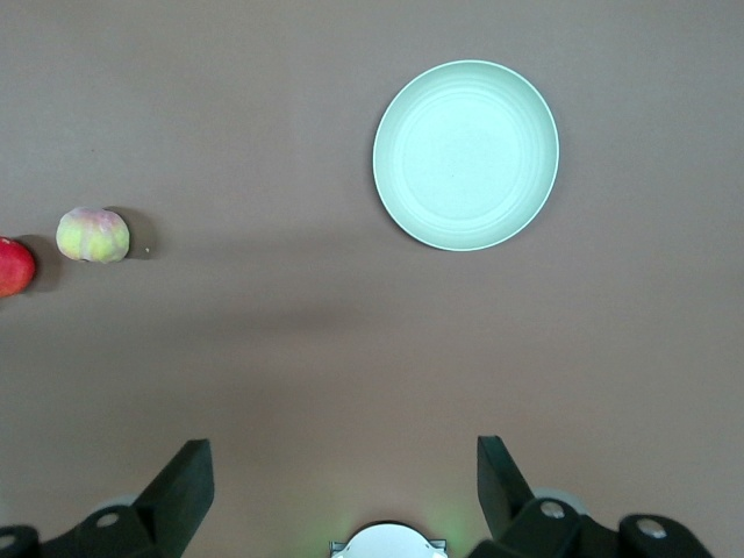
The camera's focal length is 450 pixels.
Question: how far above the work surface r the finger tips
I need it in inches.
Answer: 17.4

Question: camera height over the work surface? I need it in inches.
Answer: 23.1

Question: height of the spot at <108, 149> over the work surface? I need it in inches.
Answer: 0.0

